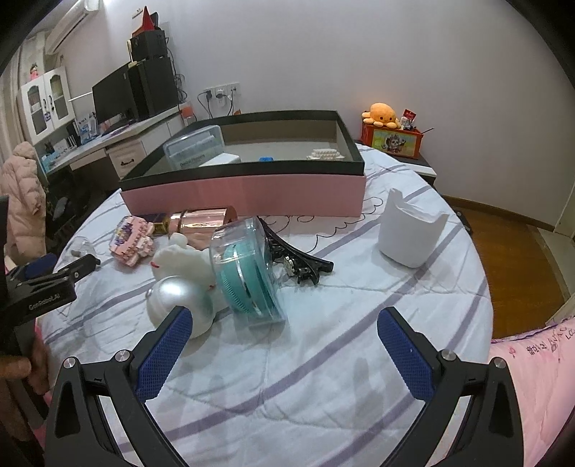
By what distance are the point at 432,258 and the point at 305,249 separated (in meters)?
0.118

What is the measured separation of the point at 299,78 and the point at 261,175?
121.3cm

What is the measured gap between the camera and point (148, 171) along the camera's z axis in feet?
0.859

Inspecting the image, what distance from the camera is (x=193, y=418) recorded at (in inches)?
3.77

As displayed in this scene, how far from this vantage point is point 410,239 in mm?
150

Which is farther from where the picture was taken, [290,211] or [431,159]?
[431,159]

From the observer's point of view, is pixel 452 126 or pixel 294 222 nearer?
pixel 294 222

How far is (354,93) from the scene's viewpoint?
39.74 inches

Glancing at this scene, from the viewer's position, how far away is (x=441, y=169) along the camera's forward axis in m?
1.194

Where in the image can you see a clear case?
[248, 273]

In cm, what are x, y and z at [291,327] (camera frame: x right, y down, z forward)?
(0.5, 5.3, 13.9)

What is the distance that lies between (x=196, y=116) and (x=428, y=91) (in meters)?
1.497

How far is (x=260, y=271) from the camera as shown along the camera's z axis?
0.125 meters

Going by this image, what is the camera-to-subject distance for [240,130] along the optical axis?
14.72 inches

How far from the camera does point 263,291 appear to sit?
0.124 meters

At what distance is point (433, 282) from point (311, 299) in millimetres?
104

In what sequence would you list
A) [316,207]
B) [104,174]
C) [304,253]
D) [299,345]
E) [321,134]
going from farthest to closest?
1. [104,174]
2. [321,134]
3. [316,207]
4. [304,253]
5. [299,345]

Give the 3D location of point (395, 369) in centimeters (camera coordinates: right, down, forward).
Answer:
(7.0, 7.6, 10.9)
